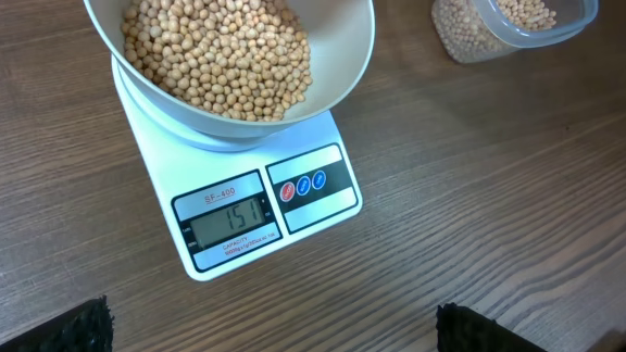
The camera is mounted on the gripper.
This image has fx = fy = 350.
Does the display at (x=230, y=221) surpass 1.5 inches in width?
no

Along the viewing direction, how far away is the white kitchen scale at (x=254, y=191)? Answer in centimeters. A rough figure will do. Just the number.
26

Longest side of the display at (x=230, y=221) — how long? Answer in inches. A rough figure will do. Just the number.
2

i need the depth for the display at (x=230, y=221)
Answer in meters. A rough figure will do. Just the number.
0.25

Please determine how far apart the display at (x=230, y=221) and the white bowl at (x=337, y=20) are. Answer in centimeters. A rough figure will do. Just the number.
16

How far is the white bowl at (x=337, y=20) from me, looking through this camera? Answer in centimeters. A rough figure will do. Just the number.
25

